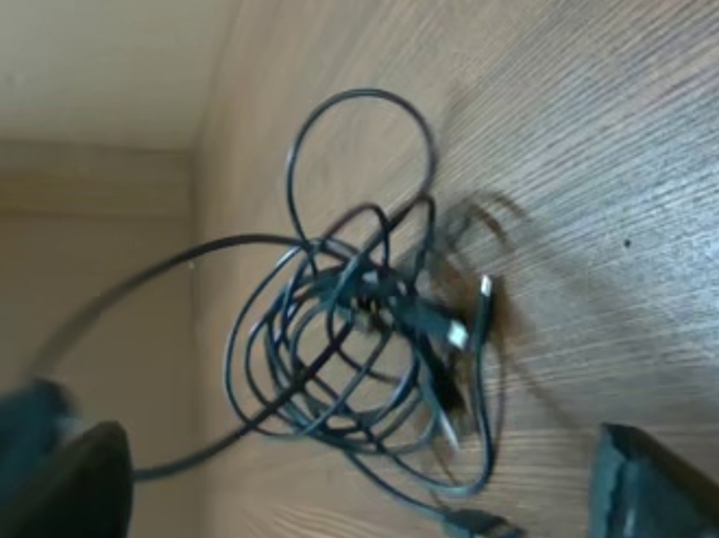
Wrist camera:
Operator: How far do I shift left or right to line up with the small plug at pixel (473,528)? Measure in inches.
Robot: right 1.6in
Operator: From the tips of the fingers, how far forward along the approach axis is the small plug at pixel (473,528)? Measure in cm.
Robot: 13.0cm
